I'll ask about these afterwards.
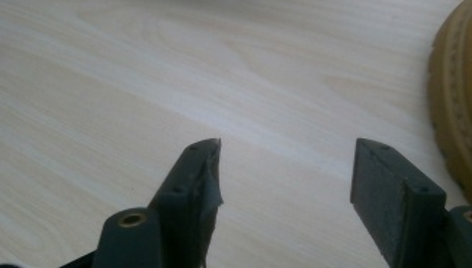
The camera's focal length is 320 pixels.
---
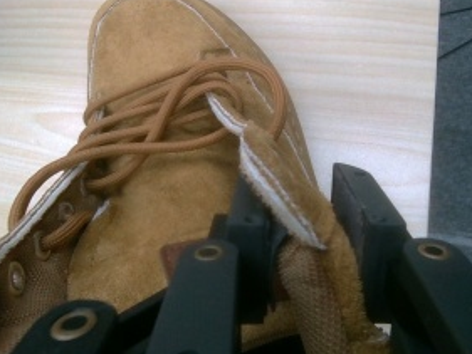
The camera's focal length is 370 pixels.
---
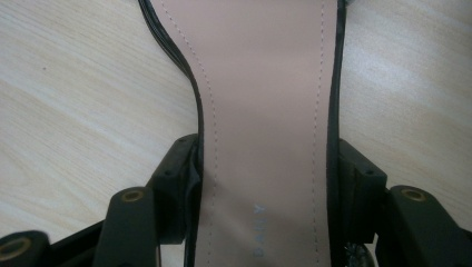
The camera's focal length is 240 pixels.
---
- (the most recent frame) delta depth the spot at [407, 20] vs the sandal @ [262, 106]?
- 3.0 centimetres
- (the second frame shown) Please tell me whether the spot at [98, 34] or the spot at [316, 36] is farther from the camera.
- The spot at [316, 36]
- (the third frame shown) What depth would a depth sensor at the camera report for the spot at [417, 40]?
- 11.4 centimetres
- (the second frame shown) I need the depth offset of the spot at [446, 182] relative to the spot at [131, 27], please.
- 72.7 centimetres
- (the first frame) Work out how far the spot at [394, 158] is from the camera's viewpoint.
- 8.2 centimetres
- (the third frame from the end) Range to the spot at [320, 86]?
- 21.8 centimetres
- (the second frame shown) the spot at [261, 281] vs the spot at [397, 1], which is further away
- The spot at [397, 1]
